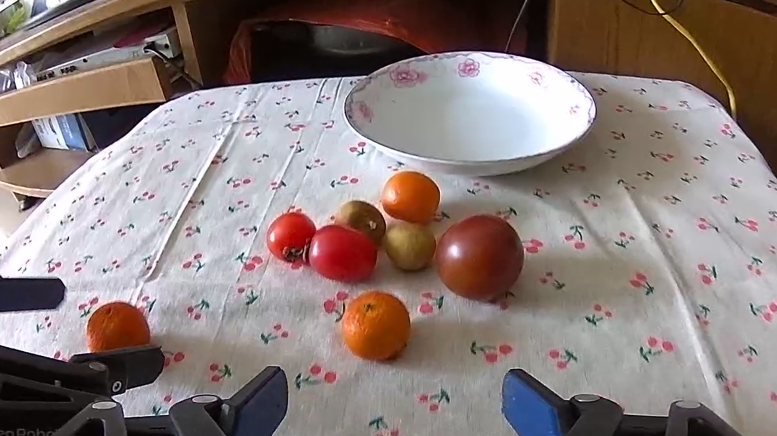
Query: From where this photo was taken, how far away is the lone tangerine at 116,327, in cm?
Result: 19 centimetres
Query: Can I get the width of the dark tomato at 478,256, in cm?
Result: 4 centimetres
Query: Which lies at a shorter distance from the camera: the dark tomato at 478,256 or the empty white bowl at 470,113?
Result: the dark tomato
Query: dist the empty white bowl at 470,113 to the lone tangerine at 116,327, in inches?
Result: 11 inches
